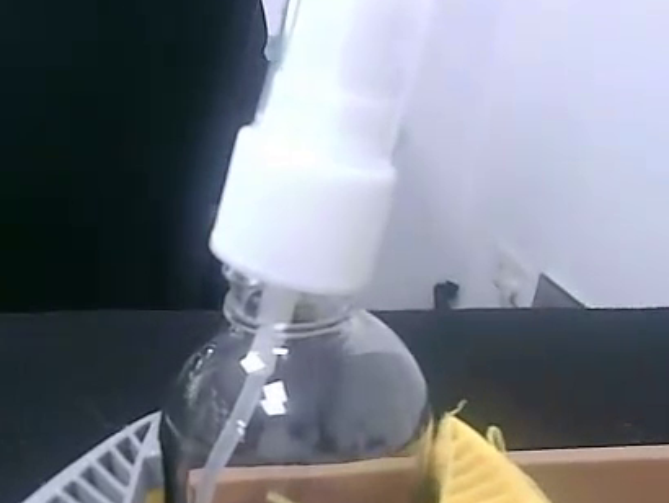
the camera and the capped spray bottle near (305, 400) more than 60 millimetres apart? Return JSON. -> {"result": true}
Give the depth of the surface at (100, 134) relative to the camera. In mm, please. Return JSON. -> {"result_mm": 491}
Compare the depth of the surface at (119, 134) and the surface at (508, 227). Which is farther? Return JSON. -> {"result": "surface at (508, 227)"}
